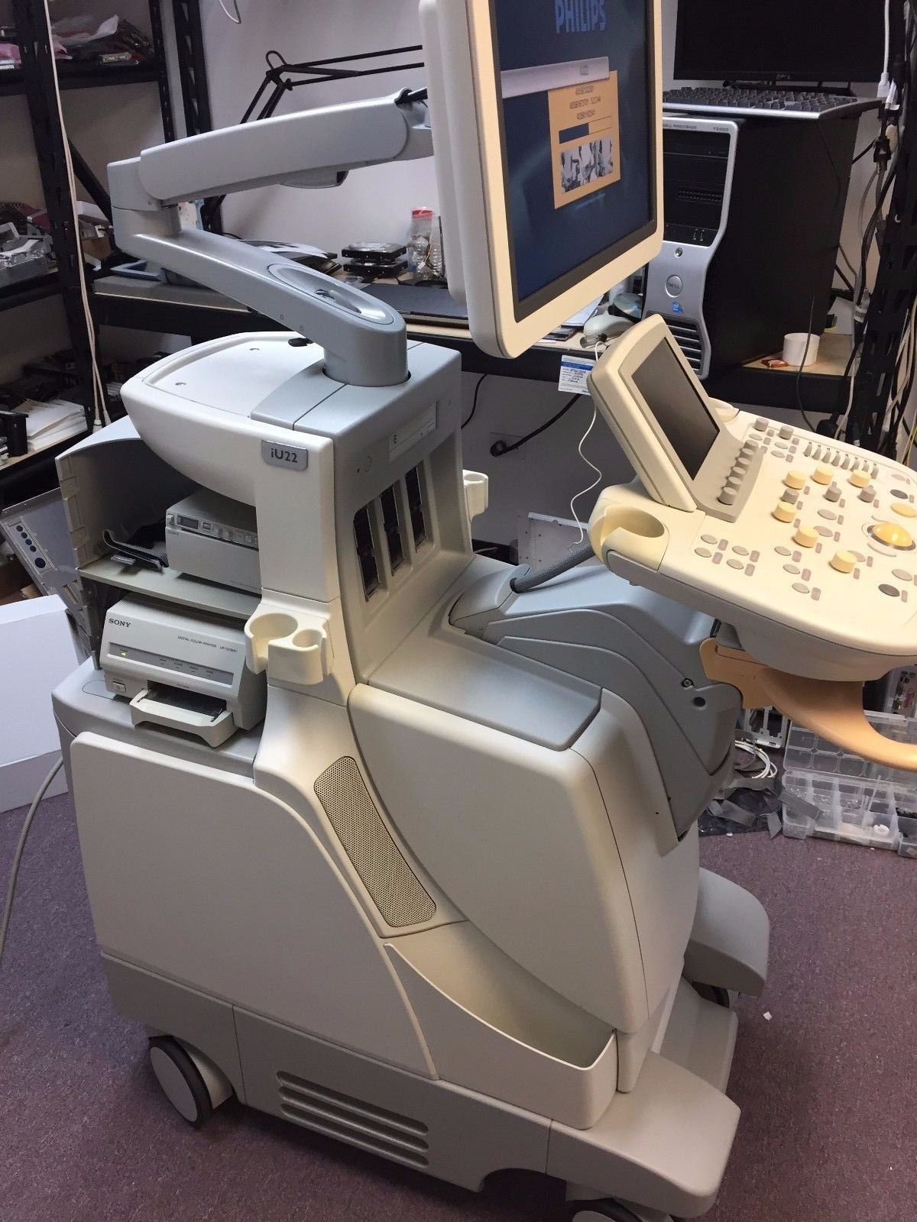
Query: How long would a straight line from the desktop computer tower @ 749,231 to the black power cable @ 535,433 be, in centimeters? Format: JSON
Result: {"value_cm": 83.6}
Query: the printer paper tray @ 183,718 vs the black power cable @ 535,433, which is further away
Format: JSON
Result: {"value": "black power cable"}
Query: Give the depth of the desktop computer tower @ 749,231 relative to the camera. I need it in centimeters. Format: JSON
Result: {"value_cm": 219.3}
